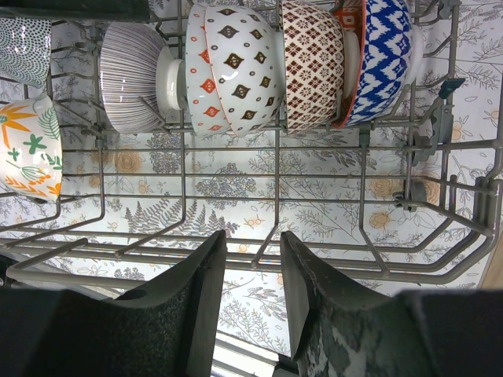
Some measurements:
Prompt: Going 12 in along the direction the fingers point: short of the brown patterned bowl near <313, 34> still? Write 1 for yes and 0 for no.
Response: 0

Prompt: In order to align with the brown patterned bowl near <313, 34>, should the arm translate left or right?
Response: Compared with the jaws, the brown patterned bowl near <313, 34> is off to the right.

Prompt: Compared with the jaws, is the floral bowl near <30, 140> on the left or the right?
Response: To line up with the floral bowl near <30, 140>, the gripper must shift left.

